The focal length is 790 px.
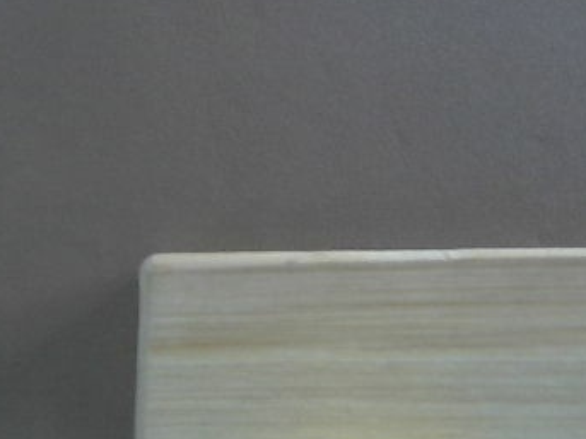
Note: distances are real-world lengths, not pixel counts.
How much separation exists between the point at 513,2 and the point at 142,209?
0.102 metres

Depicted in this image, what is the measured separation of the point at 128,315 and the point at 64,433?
30 mm

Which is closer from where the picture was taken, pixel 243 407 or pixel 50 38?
pixel 243 407

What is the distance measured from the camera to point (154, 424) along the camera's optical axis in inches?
6.59

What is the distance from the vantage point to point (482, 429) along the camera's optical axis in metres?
0.164

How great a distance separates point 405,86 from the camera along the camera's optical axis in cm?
18.8

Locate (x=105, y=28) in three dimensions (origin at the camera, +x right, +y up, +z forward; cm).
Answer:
(-4.7, 4.8, 19.3)

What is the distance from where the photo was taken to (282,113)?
7.44 inches

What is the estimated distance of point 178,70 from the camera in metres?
0.191

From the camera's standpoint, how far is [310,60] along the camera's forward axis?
0.190 m

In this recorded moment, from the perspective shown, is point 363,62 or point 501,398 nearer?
point 501,398

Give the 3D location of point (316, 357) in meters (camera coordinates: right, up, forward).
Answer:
(0.005, -0.028, 0.167)

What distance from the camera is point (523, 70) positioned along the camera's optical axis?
0.614 ft

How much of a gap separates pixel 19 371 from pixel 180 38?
0.288 ft

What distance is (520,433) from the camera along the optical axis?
16.4 centimetres

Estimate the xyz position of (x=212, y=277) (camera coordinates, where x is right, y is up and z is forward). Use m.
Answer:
(-0.017, -0.012, 0.170)

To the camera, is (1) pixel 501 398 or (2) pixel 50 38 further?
(2) pixel 50 38

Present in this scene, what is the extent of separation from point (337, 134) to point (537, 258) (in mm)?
54

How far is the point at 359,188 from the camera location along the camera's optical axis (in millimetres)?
186

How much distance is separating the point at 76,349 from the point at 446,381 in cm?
8.4

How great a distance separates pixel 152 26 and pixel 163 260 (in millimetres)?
61
